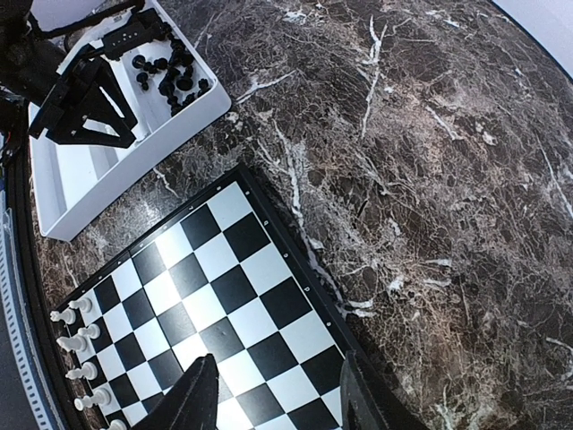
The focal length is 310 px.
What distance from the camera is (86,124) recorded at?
1.136 ft

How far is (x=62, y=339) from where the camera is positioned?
0.244 meters

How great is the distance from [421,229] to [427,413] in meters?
0.157

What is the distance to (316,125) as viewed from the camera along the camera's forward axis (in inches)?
11.03

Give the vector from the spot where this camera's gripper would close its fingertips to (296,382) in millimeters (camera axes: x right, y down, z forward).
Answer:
(14, 77, 121)

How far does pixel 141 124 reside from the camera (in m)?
0.327

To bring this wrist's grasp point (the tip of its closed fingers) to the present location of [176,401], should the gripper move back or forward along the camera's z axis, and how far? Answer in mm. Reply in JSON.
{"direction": "back", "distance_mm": 29}

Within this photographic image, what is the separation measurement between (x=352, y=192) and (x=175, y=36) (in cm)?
31.8

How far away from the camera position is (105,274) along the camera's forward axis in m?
0.279

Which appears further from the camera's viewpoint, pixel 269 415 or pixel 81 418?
pixel 81 418

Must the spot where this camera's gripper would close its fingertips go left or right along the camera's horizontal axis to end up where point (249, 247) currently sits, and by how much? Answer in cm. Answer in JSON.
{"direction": "left", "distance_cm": 2.4}

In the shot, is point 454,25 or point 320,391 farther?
point 454,25

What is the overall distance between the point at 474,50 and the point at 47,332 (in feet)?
2.030

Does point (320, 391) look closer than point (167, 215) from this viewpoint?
Yes

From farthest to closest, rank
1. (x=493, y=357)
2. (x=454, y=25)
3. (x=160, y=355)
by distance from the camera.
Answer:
(x=454, y=25), (x=160, y=355), (x=493, y=357)

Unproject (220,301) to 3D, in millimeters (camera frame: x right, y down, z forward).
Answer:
(-47, 71, 244)

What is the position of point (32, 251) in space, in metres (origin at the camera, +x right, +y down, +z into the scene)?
(-0.349, 0.050, 0.338)

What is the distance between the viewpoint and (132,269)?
0.272 m

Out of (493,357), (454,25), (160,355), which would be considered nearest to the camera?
(493,357)

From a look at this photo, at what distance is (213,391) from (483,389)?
0.238 m

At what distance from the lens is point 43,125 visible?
0.666ft

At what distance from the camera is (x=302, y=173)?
10.71 inches

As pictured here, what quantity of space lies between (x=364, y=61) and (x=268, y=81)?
10.5cm

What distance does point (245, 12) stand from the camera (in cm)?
34.4

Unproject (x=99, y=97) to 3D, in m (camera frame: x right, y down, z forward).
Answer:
(-0.158, -0.105, 0.227)

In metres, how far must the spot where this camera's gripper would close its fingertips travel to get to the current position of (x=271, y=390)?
0.151

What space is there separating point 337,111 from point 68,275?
35.9cm
